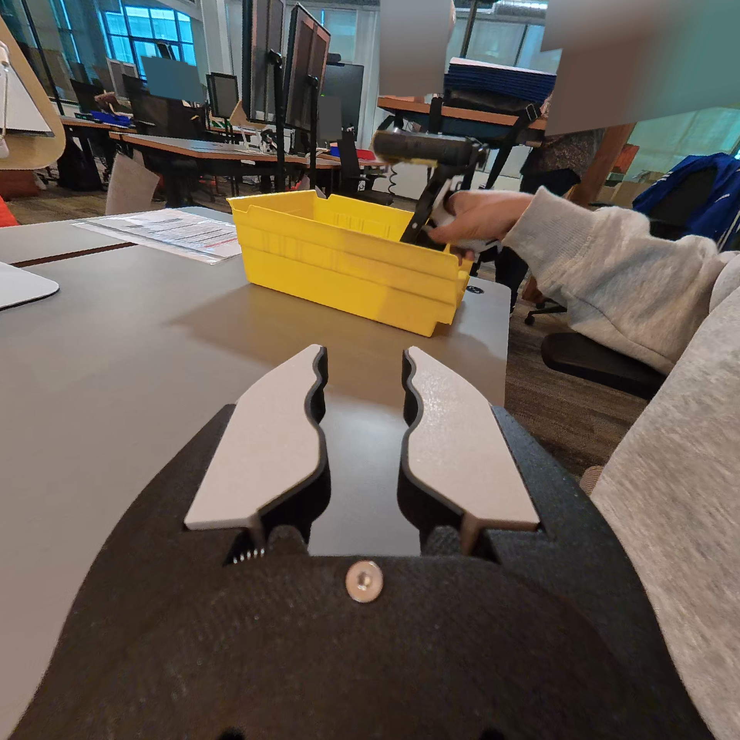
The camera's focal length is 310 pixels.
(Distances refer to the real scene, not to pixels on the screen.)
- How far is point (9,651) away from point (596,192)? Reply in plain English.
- Just about 283.9 centimeters.
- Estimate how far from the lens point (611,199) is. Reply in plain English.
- Its depth is about 329.5 centimeters.
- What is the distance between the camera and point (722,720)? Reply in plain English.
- I'd say 12.0 centimeters.
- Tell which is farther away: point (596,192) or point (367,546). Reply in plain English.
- Point (596,192) lies farther out.
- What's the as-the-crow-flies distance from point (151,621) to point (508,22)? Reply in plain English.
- Roughly 716.2 centimeters.
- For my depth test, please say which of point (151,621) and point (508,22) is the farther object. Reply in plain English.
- Point (508,22) is the more distant one.
